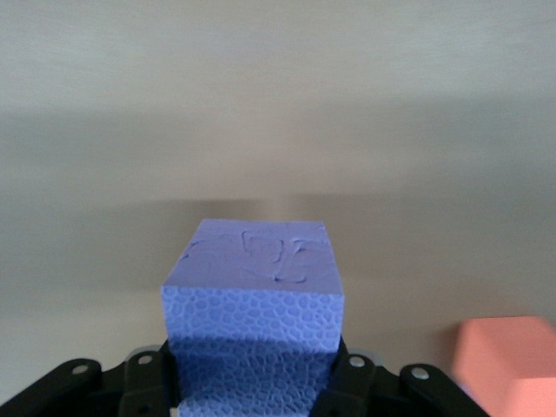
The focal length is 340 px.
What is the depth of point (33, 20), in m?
0.192
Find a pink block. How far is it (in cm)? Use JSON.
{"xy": [505, 362], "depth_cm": 23.0}
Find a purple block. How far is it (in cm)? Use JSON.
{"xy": [254, 297], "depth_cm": 10.7}
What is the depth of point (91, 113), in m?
0.211
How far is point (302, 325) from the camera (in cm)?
11.0
